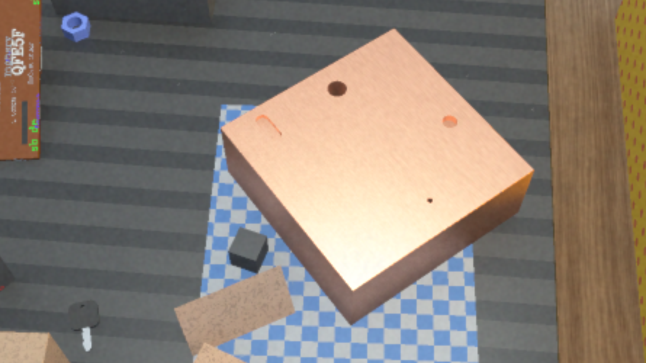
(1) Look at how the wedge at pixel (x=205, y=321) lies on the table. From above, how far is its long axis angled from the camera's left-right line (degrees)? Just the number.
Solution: 25
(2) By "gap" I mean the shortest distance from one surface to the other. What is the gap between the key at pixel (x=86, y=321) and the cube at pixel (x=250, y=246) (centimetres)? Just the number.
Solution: 12.4
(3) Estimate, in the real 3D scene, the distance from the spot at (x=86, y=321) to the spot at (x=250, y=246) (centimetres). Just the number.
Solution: 15.9
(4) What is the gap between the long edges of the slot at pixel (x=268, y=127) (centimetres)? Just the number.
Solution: 1.2
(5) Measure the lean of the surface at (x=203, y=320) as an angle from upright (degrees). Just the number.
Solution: 34
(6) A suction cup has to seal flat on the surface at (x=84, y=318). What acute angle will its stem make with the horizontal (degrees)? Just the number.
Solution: 89
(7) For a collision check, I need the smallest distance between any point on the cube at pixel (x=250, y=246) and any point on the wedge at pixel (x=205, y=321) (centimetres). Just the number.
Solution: 2.1
